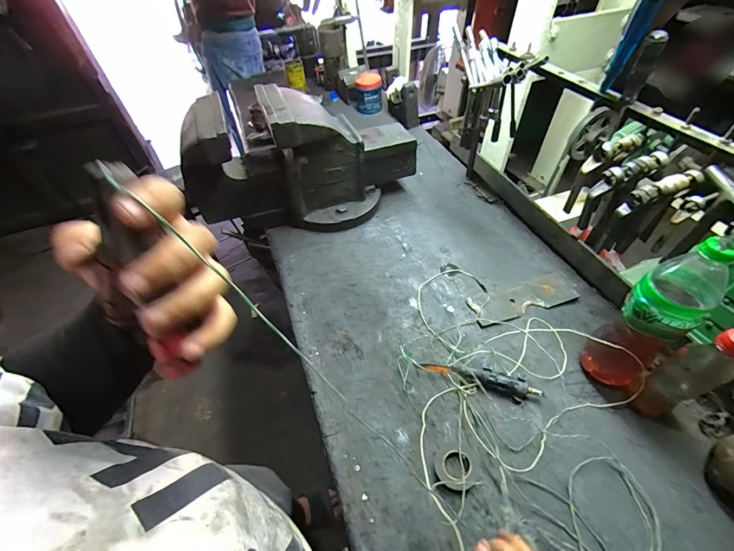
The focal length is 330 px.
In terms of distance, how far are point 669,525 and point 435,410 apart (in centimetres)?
31.1

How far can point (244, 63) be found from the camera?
198.9cm

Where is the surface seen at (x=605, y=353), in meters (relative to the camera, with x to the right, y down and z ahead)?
(0.380, 0.124, 0.526)

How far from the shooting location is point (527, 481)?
1.490 feet

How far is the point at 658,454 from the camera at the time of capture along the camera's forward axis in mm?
466

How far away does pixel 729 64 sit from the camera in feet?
5.785

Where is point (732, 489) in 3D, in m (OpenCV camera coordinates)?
(0.451, 0.264, 0.408)

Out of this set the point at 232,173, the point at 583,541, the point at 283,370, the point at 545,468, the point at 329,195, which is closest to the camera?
the point at 583,541

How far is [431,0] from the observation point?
1259 millimetres

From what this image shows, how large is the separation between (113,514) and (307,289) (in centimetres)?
52.5

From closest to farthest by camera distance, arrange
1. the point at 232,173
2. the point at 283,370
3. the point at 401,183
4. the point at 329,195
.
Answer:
the point at 232,173, the point at 329,195, the point at 401,183, the point at 283,370

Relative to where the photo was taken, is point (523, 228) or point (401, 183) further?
point (401, 183)

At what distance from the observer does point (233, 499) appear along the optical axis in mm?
239

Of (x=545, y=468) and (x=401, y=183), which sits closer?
(x=545, y=468)

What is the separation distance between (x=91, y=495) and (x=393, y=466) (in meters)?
0.384

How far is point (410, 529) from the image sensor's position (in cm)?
43.0

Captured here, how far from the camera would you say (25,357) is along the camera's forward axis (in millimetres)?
292

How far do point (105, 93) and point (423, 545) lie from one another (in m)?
2.675

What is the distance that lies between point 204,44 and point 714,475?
265.7 cm

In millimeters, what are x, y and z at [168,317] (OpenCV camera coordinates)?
(-105, 22, 175)

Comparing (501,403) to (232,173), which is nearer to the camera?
(501,403)

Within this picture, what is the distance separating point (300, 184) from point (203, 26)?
1767mm

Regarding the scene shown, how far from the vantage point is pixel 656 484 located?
44.4 centimetres
